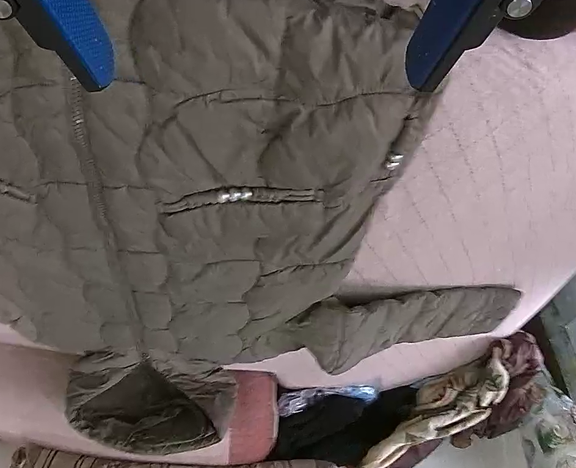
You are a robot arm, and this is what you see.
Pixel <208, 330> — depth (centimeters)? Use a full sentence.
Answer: The distance from the camera to pixel <208, 330> is 51.3 cm.
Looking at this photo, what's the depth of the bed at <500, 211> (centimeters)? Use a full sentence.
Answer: The camera sees the bed at <500, 211> at a depth of 40.1 cm.
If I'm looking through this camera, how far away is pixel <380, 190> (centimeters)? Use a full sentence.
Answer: Along the camera's viewing axis, pixel <380, 190> is 32.5 cm out.
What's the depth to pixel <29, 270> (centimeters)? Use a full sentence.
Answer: Seen from the camera, pixel <29, 270> lies at a depth of 38.8 cm.
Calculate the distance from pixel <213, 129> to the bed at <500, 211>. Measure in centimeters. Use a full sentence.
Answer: distance from pixel <213, 129> to the bed at <500, 211> is roughly 34.6 cm
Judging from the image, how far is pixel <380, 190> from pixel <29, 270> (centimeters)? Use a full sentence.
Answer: Taking depth into account, pixel <380, 190> and pixel <29, 270> are 41.7 cm apart.
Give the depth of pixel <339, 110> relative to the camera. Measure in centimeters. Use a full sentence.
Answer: The camera is separated from pixel <339, 110> by 24.2 cm.
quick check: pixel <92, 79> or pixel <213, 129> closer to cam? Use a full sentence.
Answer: In the comparison between pixel <92, 79> and pixel <213, 129>, the closer to the camera is pixel <92, 79>.
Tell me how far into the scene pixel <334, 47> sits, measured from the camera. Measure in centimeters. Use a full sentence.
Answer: In camera coordinates, pixel <334, 47> has a depth of 20.9 cm.
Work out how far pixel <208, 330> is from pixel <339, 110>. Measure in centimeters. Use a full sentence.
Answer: Measured in 3D, the distance from pixel <208, 330> to pixel <339, 110> is 37.9 cm.
